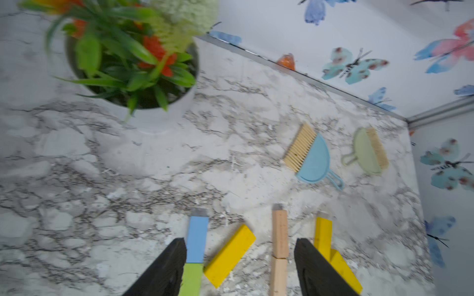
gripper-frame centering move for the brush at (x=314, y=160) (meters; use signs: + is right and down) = [0.174, 0.104]
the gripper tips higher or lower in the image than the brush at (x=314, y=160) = lower
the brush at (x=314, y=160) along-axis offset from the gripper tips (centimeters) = 27.1
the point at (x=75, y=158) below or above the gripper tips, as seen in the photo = above
